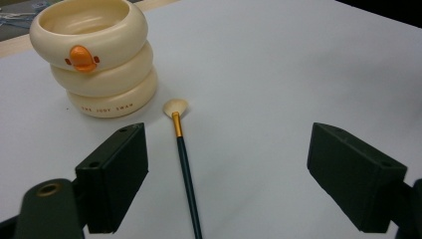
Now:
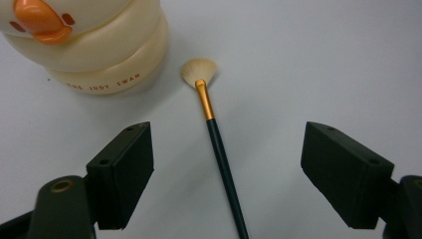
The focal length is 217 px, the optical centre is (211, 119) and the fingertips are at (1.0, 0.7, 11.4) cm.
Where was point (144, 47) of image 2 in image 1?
[139, 86]
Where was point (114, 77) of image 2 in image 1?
[115, 103]
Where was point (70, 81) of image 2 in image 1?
[84, 105]
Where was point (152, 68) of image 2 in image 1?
[142, 102]
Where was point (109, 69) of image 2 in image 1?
[113, 98]
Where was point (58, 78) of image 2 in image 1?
[75, 103]
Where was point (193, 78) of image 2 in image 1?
[171, 110]
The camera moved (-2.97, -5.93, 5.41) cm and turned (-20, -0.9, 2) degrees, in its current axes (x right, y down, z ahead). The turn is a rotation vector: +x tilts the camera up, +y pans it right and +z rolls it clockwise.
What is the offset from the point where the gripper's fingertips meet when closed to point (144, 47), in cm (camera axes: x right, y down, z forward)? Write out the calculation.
In image 1: (139, 86)
Lens distortion: small
Without the rotation = (139, 86) rotated by (20, 0.9, -2) degrees = (131, 4)
Parallax in y = 4 - 47 = -43 px
Pixels from centre = 4 - 119 = -115 px
Depth = (focal length * move down - pixels from centre * move ahead) / parallax = (217 * (-5.93) - (-115) * 5.41) / (-43) = (-1286.81 - (-622.15)) / (-43) = -664.66 / (-43) = 15.5 cm
Right of the camera = (x - centre x) * depth / focal length = (144 - 211) * 15.5 / 217 = -4.8 cm
Down from the camera = (y - centre y) * depth / focal length = (47 - 119) * 15.5 / 217 = -5.1 cm
From the fingertips = (right, down, depth) - fingertips = (-4.8, -5.1, 15.5) - (1.0, 0.7, 11.4) = (-5.8, -5.8, 4.1) cm
Between the fingers? no
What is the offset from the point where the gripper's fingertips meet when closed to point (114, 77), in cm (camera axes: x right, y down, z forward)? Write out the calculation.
In image 1: (115, 103)
Lens distortion: small
Without the rotation = (115, 103) rotated by (20, 0.9, -2) degrees = (109, 26)
Parallax in y = 26 - 77 = -51 px
Pixels from centre = 26 - 119 = -93 px
Depth = (focal length * move down - pixels from centre * move ahead) / parallax = (217 * (-5.93) - (-93) * 5.41) / (-51) = (-1286.81 - (-503.13)) / (-51) = -783.68 / (-51) = 15.4 cm
Right of the camera = (x - centre x) * depth / focal length = (114 - 211) * 15.4 / 217 = -6.9 cm
Down from the camera = (y - centre y) * depth / focal length = (77 - 119) * 15.4 / 217 = -3.0 cm
From the fingertips = (right, down, depth) - fingertips = (-6.9, -3.0, 15.4) - (1.0, 0.7, 11.4) = (-7.9, -3.7, 4.0) cm
Between the fingers? no
